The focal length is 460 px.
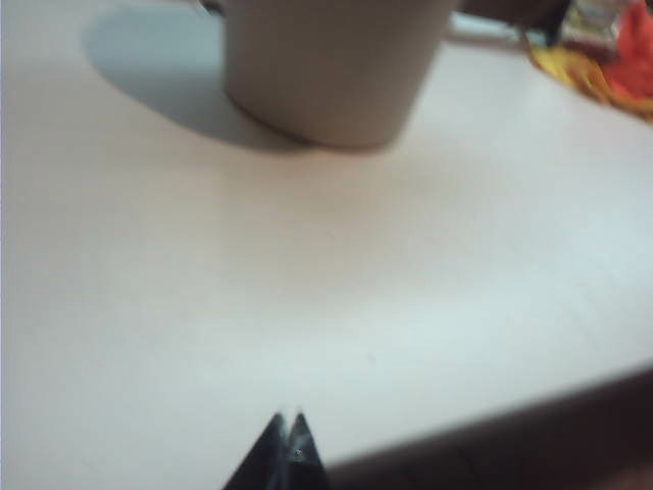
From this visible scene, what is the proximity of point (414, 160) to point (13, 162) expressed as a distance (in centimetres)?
32.0

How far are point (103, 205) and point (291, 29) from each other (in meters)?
0.189

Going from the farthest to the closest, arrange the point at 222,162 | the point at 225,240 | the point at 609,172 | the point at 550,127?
the point at 550,127 > the point at 609,172 > the point at 222,162 > the point at 225,240

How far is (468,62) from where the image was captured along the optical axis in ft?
2.468

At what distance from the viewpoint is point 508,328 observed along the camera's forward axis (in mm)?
305

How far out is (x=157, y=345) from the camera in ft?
0.746

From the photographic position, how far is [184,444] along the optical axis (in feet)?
0.644

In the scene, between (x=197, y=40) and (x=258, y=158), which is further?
(x=197, y=40)

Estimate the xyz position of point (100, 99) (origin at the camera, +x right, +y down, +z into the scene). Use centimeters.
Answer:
(-19.0, -11.9, 37.6)

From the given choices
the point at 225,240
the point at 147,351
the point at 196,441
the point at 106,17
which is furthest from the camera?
the point at 106,17

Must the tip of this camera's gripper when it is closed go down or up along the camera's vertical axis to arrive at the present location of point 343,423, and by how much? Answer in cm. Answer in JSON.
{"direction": "down", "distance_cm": 4.7}

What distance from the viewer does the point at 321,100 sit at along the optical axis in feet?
1.260

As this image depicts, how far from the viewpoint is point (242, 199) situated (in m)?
0.331

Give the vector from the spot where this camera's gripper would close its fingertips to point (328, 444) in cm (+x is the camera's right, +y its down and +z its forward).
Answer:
(0.6, 5.3, 11.8)

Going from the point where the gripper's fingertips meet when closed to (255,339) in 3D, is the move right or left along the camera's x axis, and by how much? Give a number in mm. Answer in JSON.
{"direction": "left", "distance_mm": 33}

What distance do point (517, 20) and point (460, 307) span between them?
2.827 feet

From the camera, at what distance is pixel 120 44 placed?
45.9 centimetres

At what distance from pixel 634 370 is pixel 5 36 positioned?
570 millimetres

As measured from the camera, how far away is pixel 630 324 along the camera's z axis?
0.343 meters

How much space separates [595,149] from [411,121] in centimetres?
26.9

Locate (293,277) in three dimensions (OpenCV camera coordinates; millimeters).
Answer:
(-26, 19, 286)

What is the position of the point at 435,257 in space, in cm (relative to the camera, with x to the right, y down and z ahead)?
(7.4, 0.8, 34.1)

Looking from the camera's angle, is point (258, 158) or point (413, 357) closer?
point (413, 357)

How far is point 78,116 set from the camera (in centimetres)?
35.0

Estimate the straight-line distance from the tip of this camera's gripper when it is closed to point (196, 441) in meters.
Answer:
0.124

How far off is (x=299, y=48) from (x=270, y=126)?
3.04 inches

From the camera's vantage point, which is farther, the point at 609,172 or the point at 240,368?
the point at 609,172
